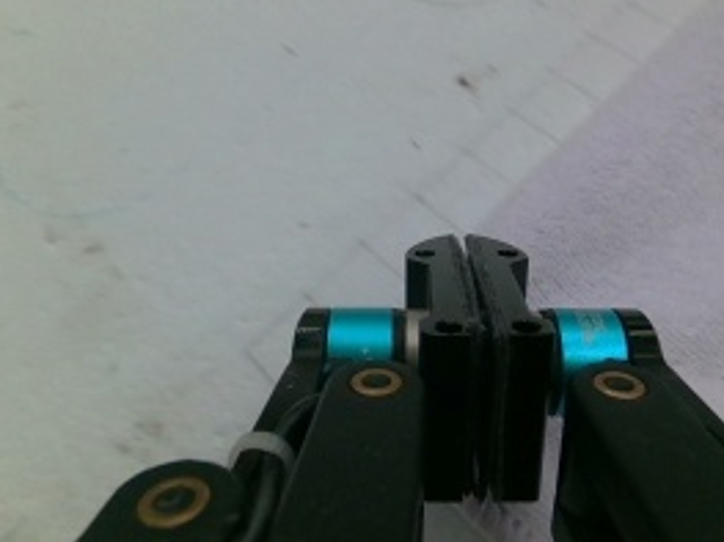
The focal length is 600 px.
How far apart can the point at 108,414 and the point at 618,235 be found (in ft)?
0.424

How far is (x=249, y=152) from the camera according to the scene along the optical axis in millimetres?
172

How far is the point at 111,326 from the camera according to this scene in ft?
0.501

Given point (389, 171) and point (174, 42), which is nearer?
point (389, 171)

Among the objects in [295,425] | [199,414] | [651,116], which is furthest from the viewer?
[651,116]

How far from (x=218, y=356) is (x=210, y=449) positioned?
0.022 m

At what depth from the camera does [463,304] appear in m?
0.089

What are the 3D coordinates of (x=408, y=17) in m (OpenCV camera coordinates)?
(0.015, -0.081, 0.189)

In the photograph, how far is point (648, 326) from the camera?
8.4cm

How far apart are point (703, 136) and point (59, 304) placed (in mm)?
175

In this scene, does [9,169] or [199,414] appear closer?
[199,414]

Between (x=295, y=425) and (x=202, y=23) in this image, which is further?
(x=202, y=23)

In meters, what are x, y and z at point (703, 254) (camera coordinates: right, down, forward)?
(0.083, -0.004, 0.140)

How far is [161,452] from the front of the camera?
0.448 feet

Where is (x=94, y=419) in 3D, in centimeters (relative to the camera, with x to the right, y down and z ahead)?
(-6.1, 3.4, 14.2)

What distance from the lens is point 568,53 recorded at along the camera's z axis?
174 millimetres

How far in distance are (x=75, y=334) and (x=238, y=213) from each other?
0.050 m

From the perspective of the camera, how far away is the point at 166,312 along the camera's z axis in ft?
0.500

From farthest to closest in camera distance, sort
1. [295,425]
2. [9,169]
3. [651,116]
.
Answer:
[9,169] → [651,116] → [295,425]

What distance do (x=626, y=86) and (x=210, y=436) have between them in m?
0.144

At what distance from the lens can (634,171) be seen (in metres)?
0.152

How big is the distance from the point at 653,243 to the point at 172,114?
0.463ft

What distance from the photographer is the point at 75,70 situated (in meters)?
0.197
